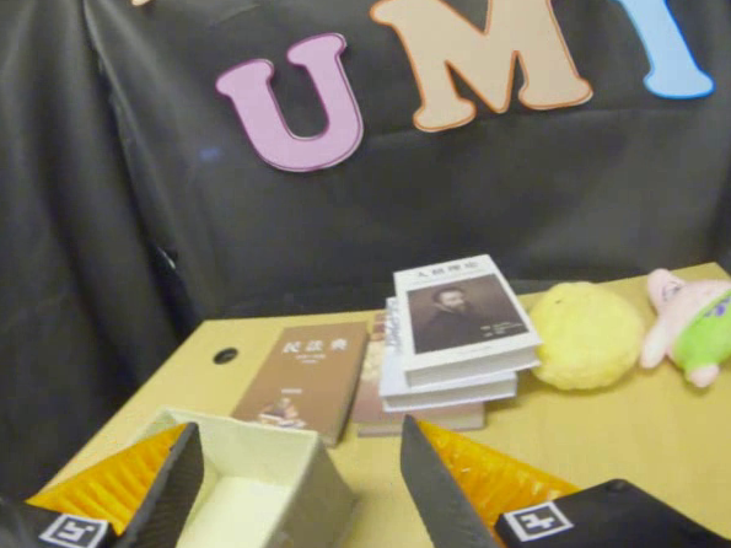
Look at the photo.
- How much distance separates the camera from pixel (437, 268)? Report lengths in cm.
= 66.3
- distance from camera to pixel (143, 75)? Report lengths in cm.
= 77.8
- So how far away from us is pixel (512, 207) in this picture? Report lengths in cm.
= 74.5
- nearer the camera? pixel (543, 430) or pixel (114, 522)
= pixel (114, 522)
- Pixel (295, 128) — depth? Report lengths in cm.
= 78.3
